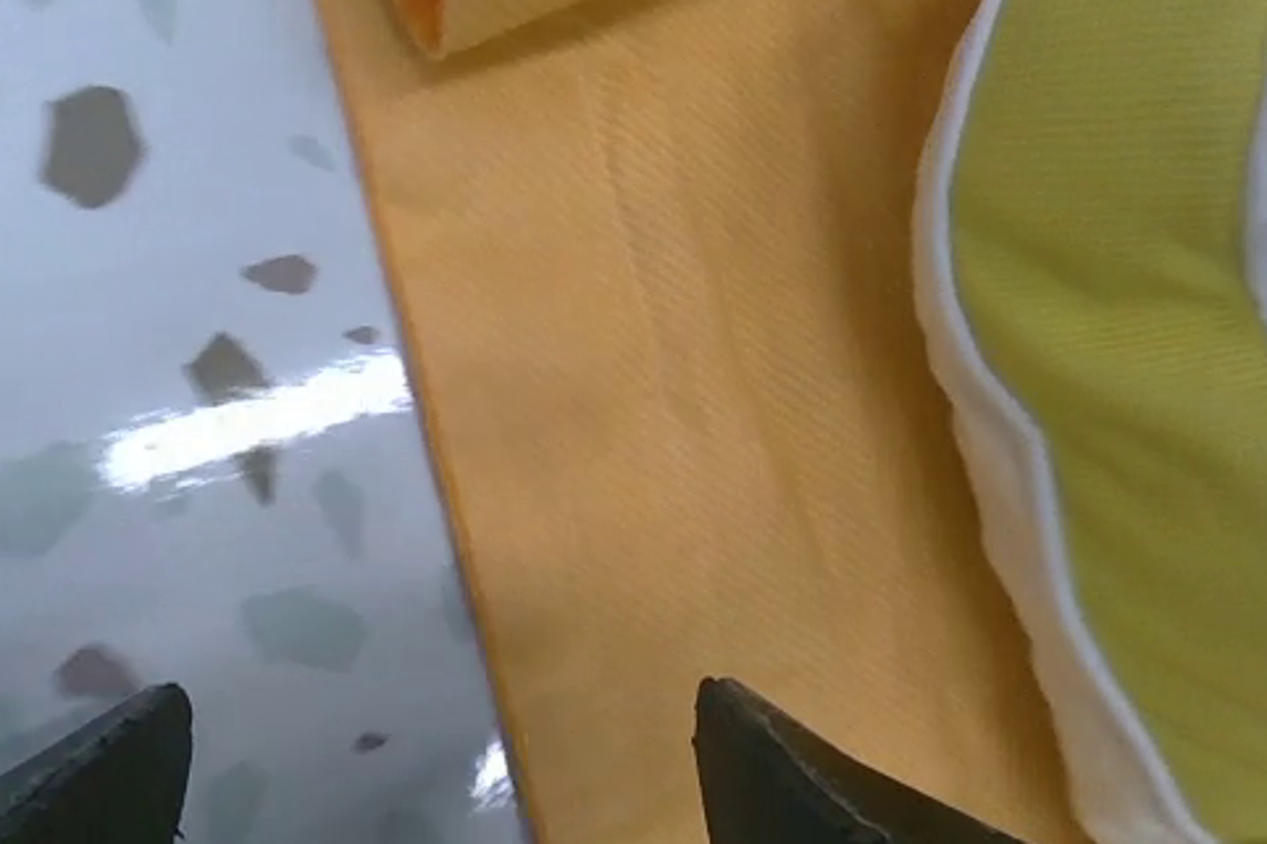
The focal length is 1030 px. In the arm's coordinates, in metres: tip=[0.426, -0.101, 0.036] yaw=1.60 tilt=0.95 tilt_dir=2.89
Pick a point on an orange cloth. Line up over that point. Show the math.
Orange cloth: at (640, 201)
Where the gripper would land: (401, 686)
Offset right in the picture ≈ 0.044 m
Offset up in the picture ≈ 0.087 m
Picture right, in the arm's axes = (cos(yaw), sin(yaw)) = (cos(1.60), sin(1.60)) = (-0.029, 1.000)
Picture up, in the arm's axes = (-sin(yaw), cos(yaw)) = (-1.000, -0.029)
Move = offset right × picture right + offset up × picture up = 0.044 × (-0.029, 1.000) + 0.087 × (-1.000, -0.029) = (-0.088, 0.041) m
Target = tip + move = (0.426, -0.101) + (-0.088, 0.041) = (0.338, -0.060) m
Distance to move = √((-0.088)² + 0.041²) = 0.097 m
Lined up to begin with (within 0.02 m)? 0.097 ≥ 0.02, so no
